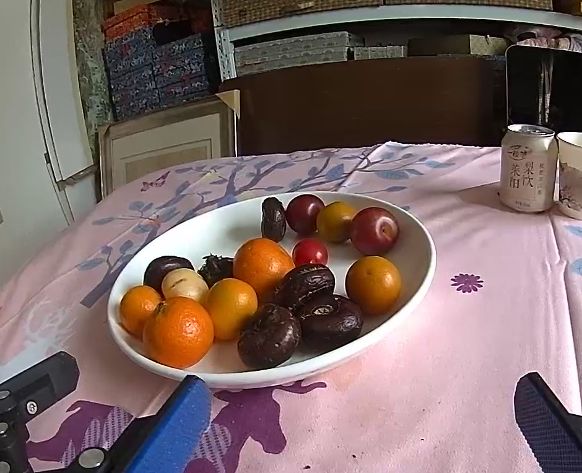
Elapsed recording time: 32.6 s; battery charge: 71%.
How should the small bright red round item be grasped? Gently, with light pressure, to avoid crushing it.
What's the camera's distance to pixel [477, 388], in cm? Format: JSON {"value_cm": 18.2}
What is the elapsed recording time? The elapsed recording time is 32.6 seconds.
Q: distance between the can seen at [527, 168] and pixel [85, 203], in cm? Format: JSON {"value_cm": 157.6}
Give me the range from the camera to the can seen at [527, 168]. I need it in cm. Format: JSON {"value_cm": 33.3}
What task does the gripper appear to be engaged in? The gripper appears to be preparing to pick up an item from the table.
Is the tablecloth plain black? No, the tablecloth is pink with printed designs.
Pixel [85, 203] — depth, in cm? Format: JSON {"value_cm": 144.7}
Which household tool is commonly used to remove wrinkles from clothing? An iron.
